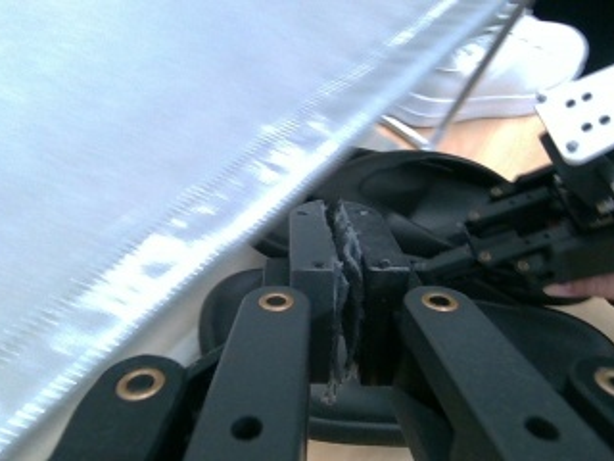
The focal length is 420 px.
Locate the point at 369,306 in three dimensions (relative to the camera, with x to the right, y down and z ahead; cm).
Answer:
(1.3, 1.5, 8.5)

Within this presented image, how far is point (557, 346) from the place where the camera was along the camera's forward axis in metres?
0.32

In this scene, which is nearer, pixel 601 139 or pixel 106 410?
pixel 106 410

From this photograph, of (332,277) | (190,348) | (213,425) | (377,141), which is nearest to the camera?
(213,425)

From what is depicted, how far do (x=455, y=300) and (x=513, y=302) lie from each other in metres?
0.28

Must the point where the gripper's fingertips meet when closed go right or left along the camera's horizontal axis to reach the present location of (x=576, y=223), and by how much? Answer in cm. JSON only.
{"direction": "right", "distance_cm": 14.3}

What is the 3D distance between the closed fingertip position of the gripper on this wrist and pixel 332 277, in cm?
2.9

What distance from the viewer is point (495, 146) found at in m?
0.47

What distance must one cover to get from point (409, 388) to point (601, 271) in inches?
8.40

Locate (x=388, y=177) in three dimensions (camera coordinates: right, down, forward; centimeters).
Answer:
(5.9, -3.8, 30.5)

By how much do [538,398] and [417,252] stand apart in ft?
0.79

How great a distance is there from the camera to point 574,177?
211 mm

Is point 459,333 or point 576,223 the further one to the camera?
point 576,223

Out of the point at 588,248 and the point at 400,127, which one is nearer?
the point at 588,248

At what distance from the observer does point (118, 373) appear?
2.39 inches

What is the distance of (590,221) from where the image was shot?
0.23 metres

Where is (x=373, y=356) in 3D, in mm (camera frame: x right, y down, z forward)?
(14, 27, 89)

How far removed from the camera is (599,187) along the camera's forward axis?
8.31 inches

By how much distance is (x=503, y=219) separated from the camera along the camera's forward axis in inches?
10.39

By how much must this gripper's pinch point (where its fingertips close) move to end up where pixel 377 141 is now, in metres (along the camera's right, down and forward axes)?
(0.067, -0.094, 0.323)

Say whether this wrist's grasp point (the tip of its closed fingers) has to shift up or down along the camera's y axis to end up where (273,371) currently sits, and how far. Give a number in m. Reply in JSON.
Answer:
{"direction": "down", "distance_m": 0.018}

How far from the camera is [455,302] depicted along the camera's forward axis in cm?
7.5

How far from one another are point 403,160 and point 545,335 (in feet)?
0.56

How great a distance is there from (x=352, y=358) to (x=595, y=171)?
0.18 meters

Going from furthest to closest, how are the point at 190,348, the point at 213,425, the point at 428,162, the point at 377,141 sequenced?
1. the point at 377,141
2. the point at 428,162
3. the point at 190,348
4. the point at 213,425

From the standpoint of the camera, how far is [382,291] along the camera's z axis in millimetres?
84
